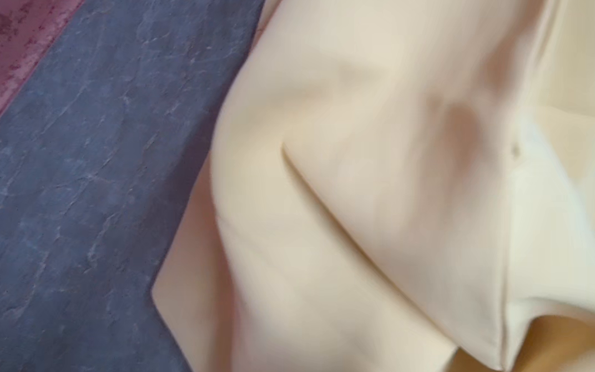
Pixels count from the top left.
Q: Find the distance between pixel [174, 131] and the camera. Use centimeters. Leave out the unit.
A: 33.2
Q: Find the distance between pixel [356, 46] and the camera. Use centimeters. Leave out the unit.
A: 13.5
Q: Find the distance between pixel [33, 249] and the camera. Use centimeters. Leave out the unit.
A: 33.1
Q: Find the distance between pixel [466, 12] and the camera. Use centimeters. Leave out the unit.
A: 13.0
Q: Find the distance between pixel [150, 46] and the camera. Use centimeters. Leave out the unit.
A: 37.2
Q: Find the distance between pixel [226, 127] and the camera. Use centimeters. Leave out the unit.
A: 14.3
